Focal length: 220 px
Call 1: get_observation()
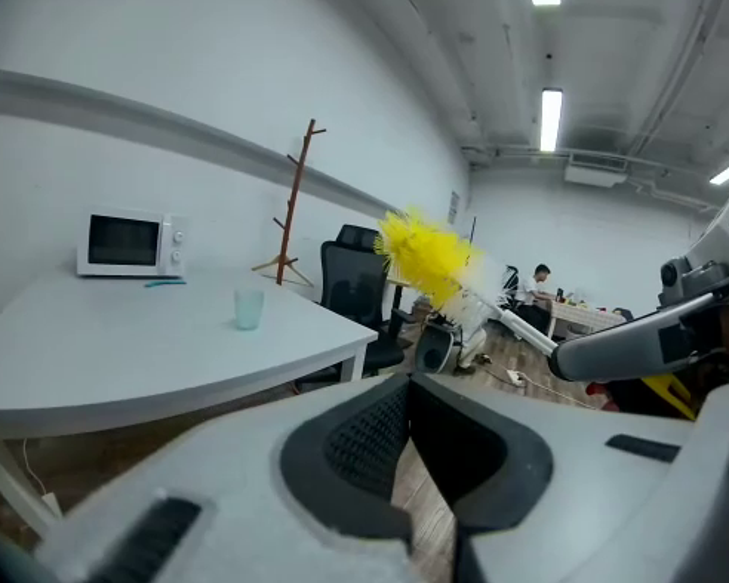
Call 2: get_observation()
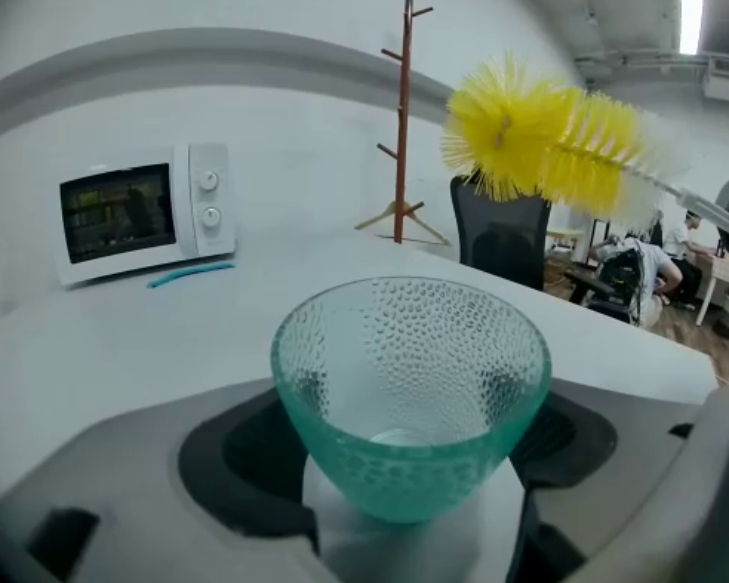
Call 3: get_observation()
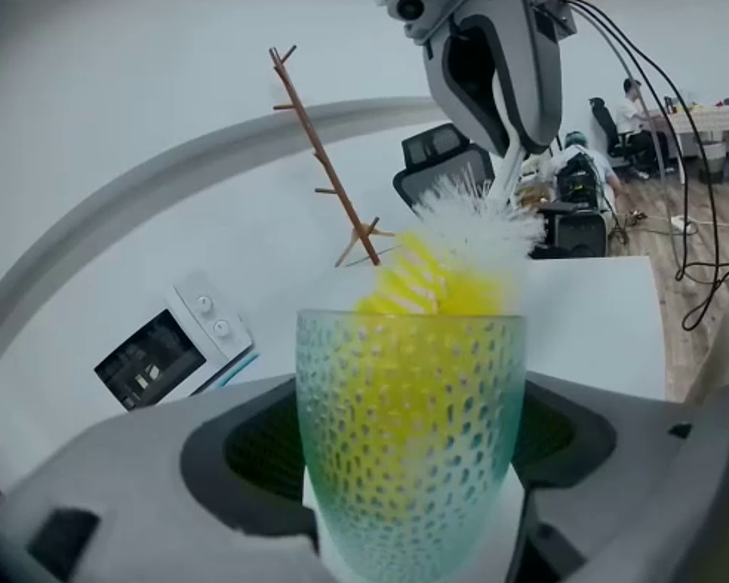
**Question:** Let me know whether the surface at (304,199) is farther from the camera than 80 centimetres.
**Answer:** Yes.

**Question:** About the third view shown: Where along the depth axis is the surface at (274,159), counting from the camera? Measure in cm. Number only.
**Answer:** 92.7

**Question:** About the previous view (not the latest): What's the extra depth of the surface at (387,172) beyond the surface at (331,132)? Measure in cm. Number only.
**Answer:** 16.9

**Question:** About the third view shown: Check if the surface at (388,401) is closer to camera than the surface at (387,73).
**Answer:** Yes.

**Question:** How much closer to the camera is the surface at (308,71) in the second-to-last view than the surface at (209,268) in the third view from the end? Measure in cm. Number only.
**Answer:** 45.7

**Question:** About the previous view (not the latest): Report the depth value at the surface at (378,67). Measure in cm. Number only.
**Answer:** 68.1

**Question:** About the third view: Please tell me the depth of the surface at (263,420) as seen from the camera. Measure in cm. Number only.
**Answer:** 7.9

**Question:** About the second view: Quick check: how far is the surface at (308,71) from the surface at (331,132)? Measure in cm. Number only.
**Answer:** 27.9

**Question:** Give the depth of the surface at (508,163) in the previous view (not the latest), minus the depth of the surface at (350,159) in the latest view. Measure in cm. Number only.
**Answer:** -103.5

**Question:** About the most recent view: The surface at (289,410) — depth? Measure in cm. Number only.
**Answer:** 9.5

